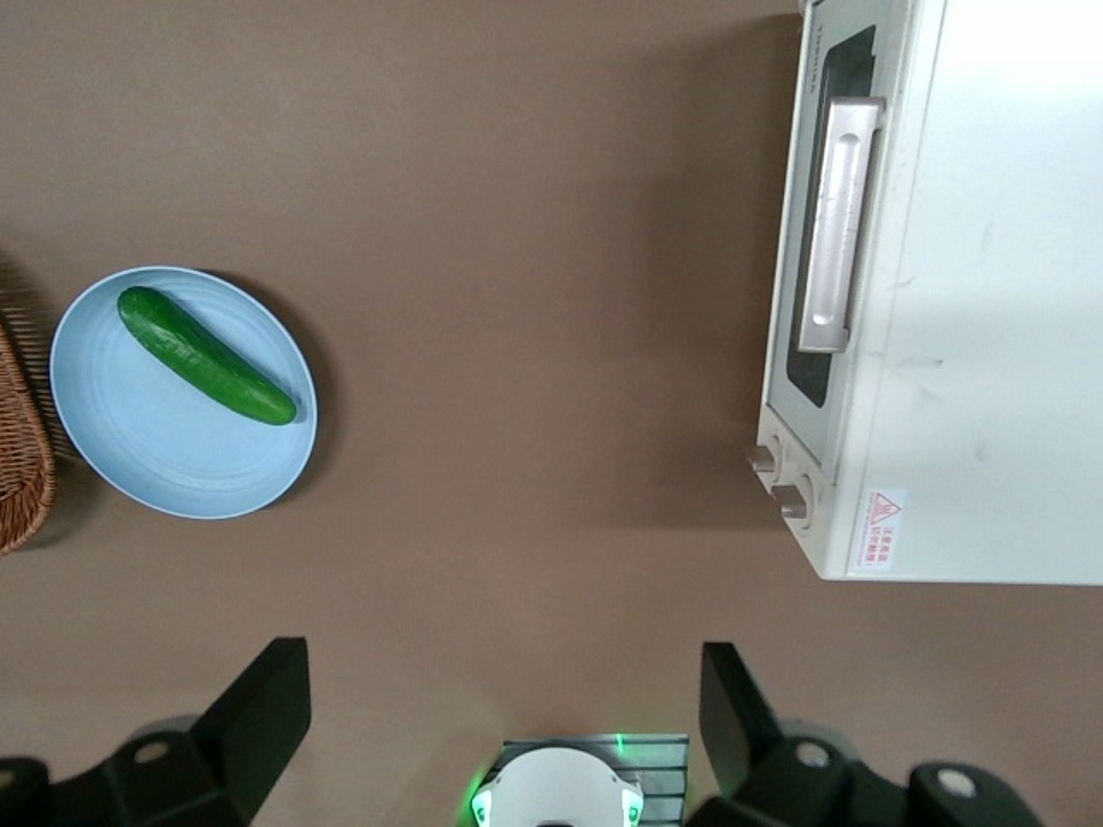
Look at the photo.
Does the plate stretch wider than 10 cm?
yes
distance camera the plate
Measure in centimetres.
59.7 cm
